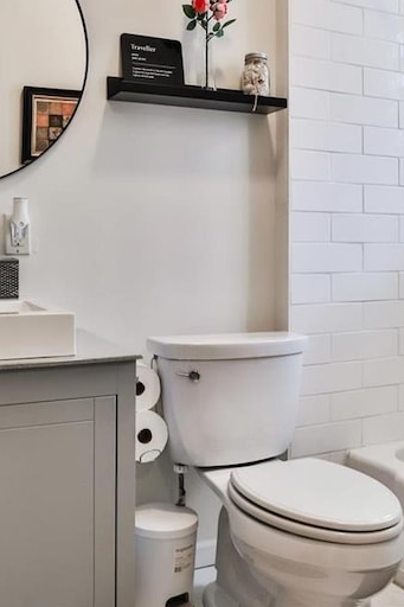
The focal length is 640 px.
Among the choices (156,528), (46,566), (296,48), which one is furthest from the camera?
(296,48)

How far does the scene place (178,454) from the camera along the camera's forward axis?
1.97 meters

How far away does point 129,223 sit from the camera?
6.79ft

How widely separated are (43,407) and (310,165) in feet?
4.32

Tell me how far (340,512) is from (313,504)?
68 millimetres

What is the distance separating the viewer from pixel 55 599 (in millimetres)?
1524

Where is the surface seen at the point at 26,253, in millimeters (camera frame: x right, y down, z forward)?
(-526, -151, 1895)

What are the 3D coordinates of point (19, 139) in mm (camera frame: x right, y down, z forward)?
(-544, -489, 1881)

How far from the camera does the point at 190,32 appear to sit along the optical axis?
7.01 ft

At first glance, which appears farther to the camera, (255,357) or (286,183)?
(286,183)

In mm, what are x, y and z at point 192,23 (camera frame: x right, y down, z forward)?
(-33, -924, 2103)

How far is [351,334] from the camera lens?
94.6 inches

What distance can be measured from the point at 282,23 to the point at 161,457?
5.09ft

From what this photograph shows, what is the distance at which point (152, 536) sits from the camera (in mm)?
1858

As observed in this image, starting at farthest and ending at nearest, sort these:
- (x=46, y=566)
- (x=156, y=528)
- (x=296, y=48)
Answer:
(x=296, y=48) → (x=156, y=528) → (x=46, y=566)

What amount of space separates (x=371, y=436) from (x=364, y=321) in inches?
17.2

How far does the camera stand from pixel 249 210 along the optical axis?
7.46ft

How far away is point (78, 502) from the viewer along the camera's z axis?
153 cm

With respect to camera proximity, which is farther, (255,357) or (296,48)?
(296,48)

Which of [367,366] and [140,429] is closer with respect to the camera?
[140,429]

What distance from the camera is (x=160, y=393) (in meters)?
2.02

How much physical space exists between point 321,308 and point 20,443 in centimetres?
125

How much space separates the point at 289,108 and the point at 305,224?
405 millimetres
